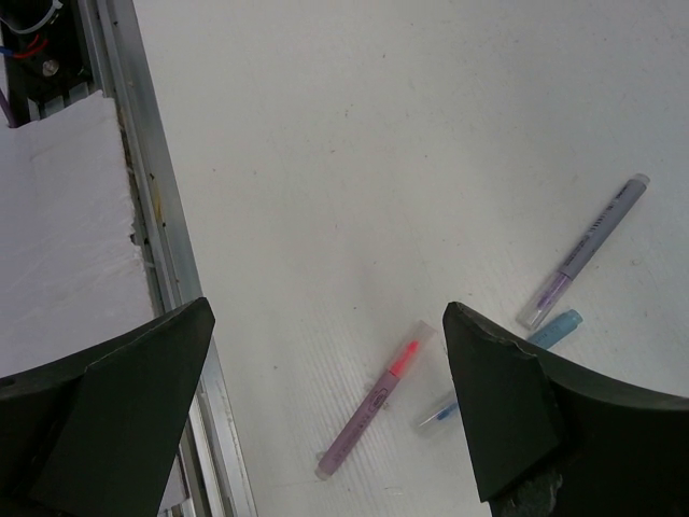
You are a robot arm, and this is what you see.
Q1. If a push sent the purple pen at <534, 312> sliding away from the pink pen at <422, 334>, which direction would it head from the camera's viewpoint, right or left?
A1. right

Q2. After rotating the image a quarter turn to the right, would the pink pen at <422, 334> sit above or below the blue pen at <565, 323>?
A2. above

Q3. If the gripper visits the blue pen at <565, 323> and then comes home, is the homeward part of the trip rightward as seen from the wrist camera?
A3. no

